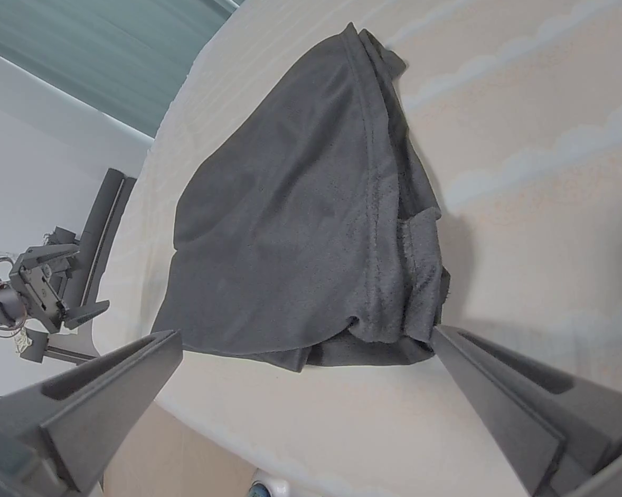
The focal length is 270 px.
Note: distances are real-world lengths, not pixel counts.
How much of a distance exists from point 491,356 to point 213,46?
1276 millimetres

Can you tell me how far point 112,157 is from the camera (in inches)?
75.65

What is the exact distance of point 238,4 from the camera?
1.143 meters

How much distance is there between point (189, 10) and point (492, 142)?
6.113ft

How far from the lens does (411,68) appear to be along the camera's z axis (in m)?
0.167

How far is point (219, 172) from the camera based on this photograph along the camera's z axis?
0.880 feet

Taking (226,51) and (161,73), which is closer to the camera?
(226,51)

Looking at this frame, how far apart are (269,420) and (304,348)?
64 millimetres

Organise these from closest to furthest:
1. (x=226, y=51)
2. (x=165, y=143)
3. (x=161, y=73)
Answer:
1. (x=226, y=51)
2. (x=165, y=143)
3. (x=161, y=73)

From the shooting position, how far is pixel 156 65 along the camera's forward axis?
1488 millimetres

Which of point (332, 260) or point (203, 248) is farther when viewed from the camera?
point (203, 248)

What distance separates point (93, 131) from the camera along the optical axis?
70.25 inches

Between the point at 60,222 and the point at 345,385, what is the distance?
2.489 metres

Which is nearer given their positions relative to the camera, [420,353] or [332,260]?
[420,353]

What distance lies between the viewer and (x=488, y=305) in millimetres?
106

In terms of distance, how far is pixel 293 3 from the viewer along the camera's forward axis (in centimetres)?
40.2

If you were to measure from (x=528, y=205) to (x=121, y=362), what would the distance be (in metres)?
0.162

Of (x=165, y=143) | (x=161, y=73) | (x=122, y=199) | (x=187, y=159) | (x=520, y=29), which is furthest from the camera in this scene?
(x=122, y=199)

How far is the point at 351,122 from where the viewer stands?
167mm

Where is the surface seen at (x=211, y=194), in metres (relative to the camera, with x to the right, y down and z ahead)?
(-0.105, -0.055, 0.274)

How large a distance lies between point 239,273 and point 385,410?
5.47 inches

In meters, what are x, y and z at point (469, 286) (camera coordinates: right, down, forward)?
(0.070, 0.019, 0.114)

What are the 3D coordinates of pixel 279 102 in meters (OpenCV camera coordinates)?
(-0.028, -0.129, 0.220)
